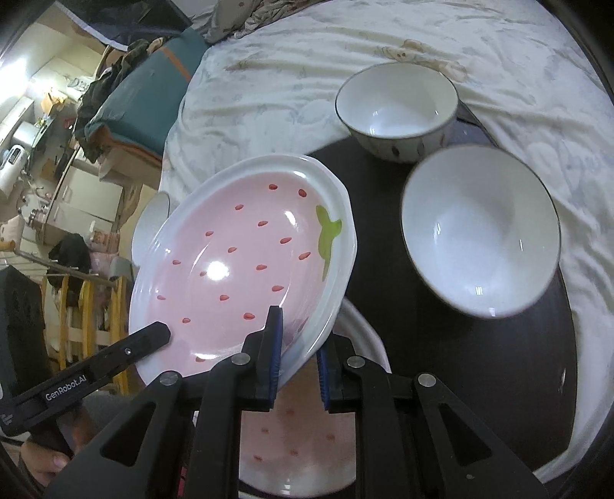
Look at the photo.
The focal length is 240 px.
<question>How much more distant from the viewpoint is the teal cushion at 146,96 than the dark round table at 480,365 (cm)?</question>
<answer>29.1cm</answer>
<question>hey which is further back, the point at 442,144 or the white quilt at 307,77</question>
<answer>the white quilt at 307,77</answer>
<question>Estimate the camera's range to the point at 262,307. Report lengths in cm.</question>
<answer>14.8cm</answer>
<question>distance camera the point at 127,146
Report lengths in cm.</question>
<answer>38.9cm</answer>
<question>Please tell me whether the point at 420,300 or the point at 222,129 is farther from the camera.</question>
<answer>the point at 222,129</answer>
<question>Distance from the teal cushion at 146,96 to the point at 262,307 (cm)?</question>
<answer>63.5cm</answer>
